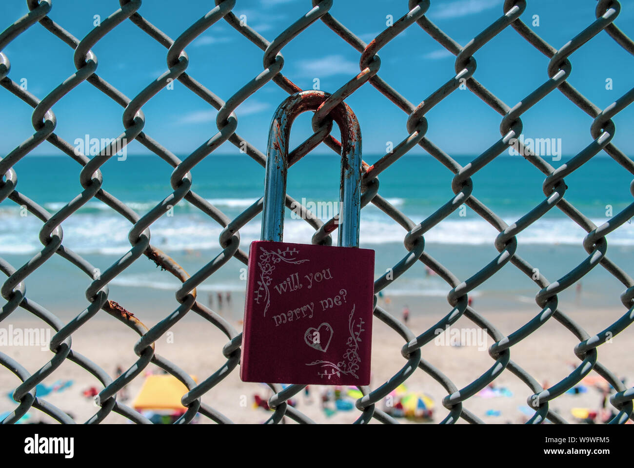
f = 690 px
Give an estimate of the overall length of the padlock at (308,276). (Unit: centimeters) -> 8.8 cm
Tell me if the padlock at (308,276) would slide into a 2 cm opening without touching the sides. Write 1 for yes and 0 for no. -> 0
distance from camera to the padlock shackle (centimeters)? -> 21.5 cm
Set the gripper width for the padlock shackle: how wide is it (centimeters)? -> 2.9 cm
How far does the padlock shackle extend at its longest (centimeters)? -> 4.9 cm
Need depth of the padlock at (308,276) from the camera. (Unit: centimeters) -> 21.0 cm
